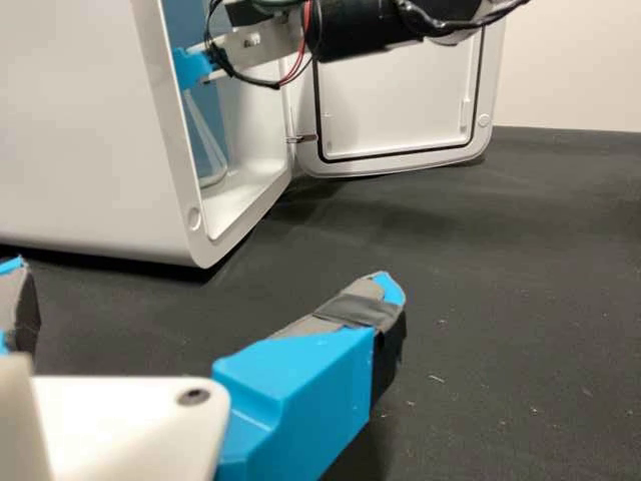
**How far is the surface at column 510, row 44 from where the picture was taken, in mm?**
728 millimeters

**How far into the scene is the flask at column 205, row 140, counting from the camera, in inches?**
21.2 inches

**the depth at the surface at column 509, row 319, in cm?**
32.9 centimeters

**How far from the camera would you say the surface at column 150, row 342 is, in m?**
0.329 meters

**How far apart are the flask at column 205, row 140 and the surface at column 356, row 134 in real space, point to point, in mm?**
194 millimeters

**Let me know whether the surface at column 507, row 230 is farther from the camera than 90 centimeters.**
no

